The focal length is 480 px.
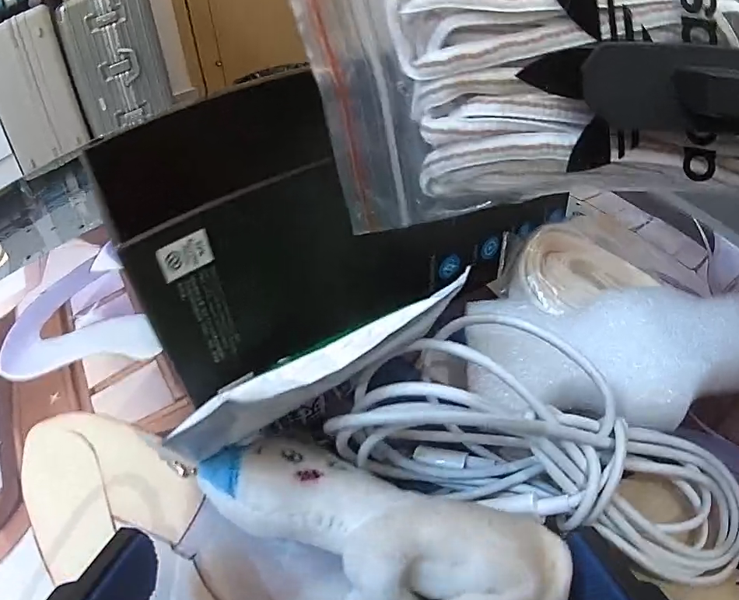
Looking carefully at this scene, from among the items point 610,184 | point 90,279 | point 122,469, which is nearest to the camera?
point 610,184

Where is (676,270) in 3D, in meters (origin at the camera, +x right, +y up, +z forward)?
(0.151, 0.021, 0.203)

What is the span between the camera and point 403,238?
0.504ft

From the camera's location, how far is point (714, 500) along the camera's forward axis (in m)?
0.108

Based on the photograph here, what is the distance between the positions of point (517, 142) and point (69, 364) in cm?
19.0

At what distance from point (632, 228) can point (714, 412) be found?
124mm

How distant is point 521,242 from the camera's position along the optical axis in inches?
7.27

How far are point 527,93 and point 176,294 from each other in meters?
0.097

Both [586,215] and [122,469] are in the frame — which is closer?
[122,469]

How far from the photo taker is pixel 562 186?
4.19 inches

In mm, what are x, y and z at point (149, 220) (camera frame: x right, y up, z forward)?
(-101, 41, 206)

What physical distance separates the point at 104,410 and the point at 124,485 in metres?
0.037

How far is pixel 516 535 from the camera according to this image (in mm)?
87

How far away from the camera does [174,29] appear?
6.168 ft

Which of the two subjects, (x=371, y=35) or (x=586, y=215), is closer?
(x=371, y=35)

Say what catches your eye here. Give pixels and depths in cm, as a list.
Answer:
- flat white pouch [330,374]: 9.6 cm
- white plush toy [401,545]: 8.8 cm

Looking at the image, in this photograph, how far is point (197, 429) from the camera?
0.094m

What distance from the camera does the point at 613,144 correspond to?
0.092 meters
